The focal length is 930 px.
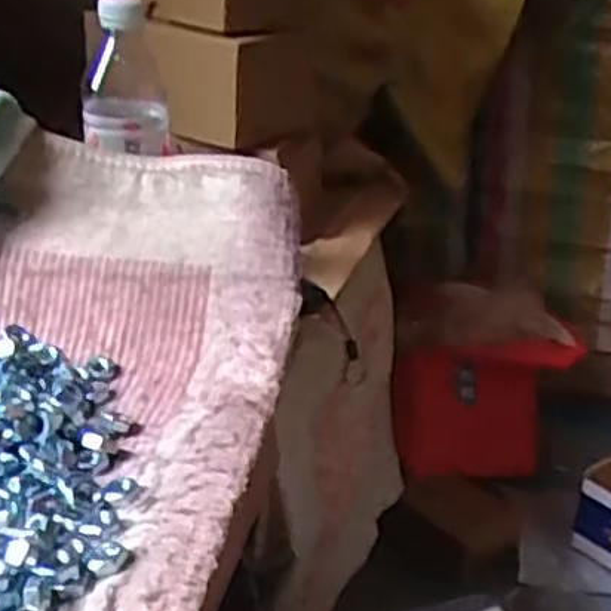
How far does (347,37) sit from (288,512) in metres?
0.599

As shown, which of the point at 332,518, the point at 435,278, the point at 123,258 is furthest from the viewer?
the point at 435,278

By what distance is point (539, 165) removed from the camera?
137.0 centimetres

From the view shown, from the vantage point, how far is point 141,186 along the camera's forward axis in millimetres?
624

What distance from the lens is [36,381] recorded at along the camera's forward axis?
1.662 feet

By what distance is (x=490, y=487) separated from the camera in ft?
4.372

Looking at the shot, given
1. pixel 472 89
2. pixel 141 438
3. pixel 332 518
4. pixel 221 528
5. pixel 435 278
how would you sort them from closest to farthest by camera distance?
pixel 221 528 < pixel 141 438 < pixel 332 518 < pixel 472 89 < pixel 435 278

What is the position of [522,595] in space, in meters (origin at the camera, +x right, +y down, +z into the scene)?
(0.276, 0.368, 1.132)

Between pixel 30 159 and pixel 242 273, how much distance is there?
0.154 m

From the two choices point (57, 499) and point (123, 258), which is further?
point (123, 258)

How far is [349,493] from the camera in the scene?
31.89 inches

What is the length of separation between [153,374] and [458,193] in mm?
830

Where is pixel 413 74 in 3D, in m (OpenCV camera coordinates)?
(0.130, -0.273, 1.141)

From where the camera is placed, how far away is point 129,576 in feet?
1.254

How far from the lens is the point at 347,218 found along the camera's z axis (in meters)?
1.036

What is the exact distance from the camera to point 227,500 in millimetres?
437

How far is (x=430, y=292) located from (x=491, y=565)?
40.1 cm

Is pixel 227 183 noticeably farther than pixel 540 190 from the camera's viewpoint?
No

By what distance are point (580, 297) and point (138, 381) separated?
101.8 cm

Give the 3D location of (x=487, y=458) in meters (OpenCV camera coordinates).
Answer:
(0.271, 0.229, 1.355)

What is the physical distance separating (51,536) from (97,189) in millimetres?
278

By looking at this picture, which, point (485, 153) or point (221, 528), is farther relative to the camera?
point (485, 153)

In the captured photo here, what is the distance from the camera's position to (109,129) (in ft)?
2.308
